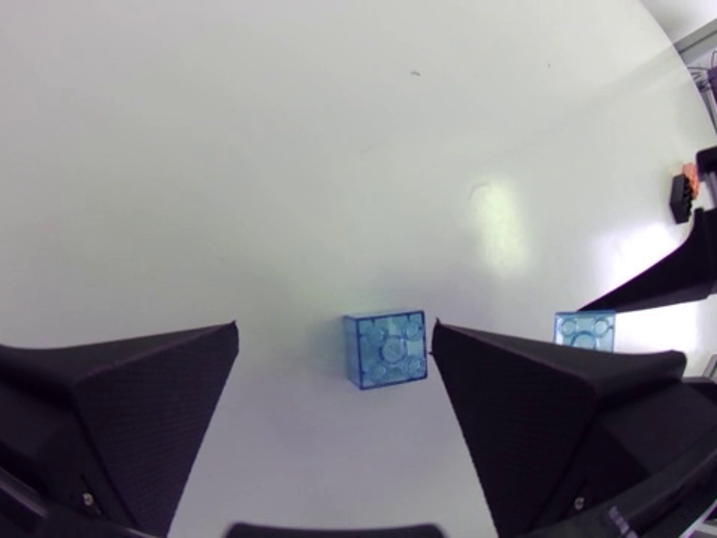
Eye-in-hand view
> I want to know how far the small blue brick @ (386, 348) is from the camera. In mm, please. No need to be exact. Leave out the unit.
137
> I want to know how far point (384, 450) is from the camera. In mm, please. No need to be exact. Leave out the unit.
154
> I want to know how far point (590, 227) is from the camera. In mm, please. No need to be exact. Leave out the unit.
207
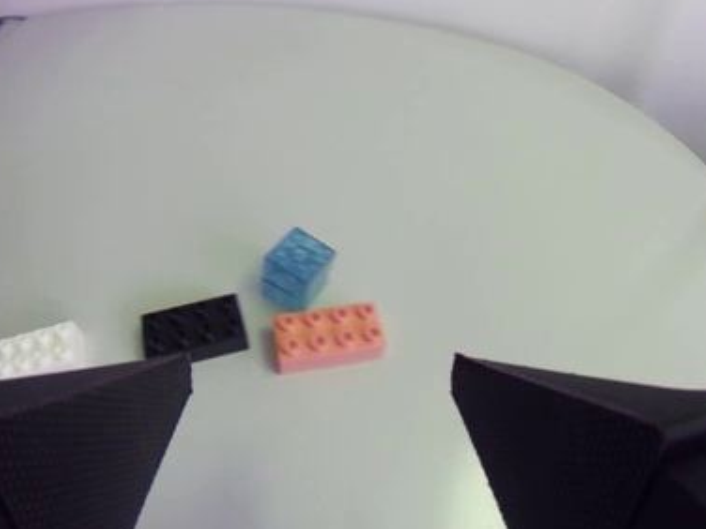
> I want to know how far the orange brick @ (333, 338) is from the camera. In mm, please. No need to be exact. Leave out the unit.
244
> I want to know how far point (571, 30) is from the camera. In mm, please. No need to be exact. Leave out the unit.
565
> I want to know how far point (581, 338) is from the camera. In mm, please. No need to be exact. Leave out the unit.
283
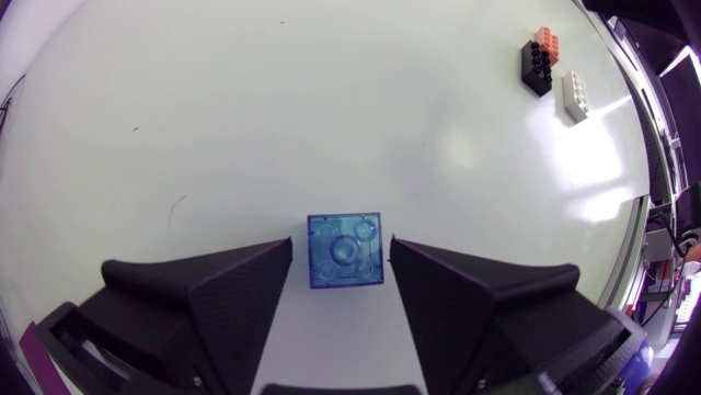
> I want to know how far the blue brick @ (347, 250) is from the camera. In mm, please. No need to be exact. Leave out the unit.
112
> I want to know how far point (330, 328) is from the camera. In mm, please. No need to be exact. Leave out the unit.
125
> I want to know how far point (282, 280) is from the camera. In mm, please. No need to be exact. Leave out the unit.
114
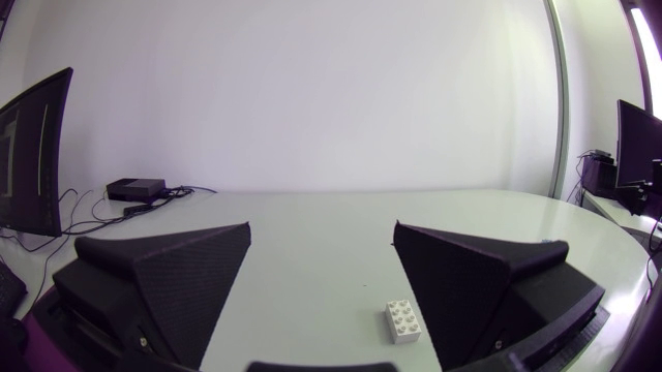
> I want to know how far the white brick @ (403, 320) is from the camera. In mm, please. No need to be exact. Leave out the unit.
240
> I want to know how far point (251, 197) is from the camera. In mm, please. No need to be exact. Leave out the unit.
749
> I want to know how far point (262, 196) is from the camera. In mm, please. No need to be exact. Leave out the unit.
760
